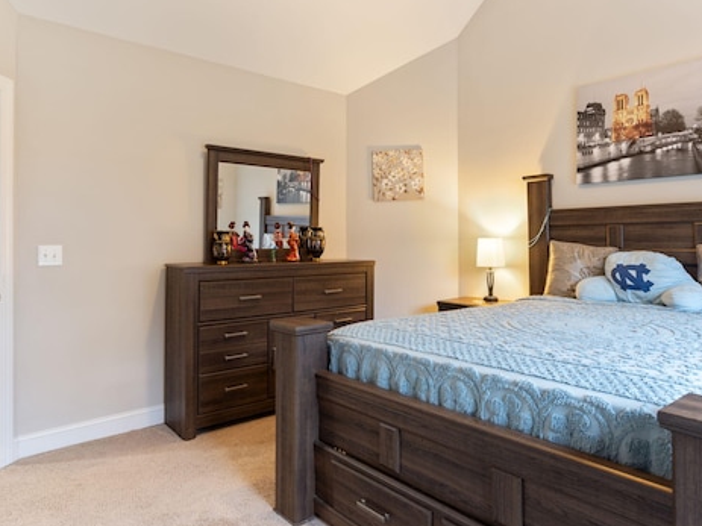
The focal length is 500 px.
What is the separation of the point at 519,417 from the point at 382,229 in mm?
2979

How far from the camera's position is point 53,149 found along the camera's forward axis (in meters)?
2.85

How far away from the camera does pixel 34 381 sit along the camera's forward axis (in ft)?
9.17

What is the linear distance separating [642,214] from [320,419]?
229cm

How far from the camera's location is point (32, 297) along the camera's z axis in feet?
9.14

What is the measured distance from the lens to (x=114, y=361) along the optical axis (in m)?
3.09

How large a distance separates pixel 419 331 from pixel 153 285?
1.97 meters

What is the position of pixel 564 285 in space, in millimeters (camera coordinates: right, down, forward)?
(1306, 140, 3044)

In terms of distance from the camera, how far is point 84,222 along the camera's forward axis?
2.96m

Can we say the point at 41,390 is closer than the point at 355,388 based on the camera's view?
No

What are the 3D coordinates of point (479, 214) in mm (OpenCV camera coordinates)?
(1011, -378, 3935)

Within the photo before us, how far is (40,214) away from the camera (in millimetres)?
2806

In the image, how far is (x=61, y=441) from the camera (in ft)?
9.39

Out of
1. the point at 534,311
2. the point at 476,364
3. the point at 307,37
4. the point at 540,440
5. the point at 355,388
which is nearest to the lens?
the point at 540,440

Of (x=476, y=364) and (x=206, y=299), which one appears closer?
(x=476, y=364)

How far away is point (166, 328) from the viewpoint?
3.25 meters

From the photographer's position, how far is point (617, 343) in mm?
1690

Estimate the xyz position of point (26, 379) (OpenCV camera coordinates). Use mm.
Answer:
(-1772, 640, 2768)

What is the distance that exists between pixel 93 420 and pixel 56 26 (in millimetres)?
2256

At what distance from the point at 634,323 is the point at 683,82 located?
66.2 inches

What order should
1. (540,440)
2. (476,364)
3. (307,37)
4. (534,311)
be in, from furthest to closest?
(307,37), (534,311), (476,364), (540,440)

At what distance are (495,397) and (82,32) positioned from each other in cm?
301

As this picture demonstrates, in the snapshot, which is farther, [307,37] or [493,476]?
[307,37]
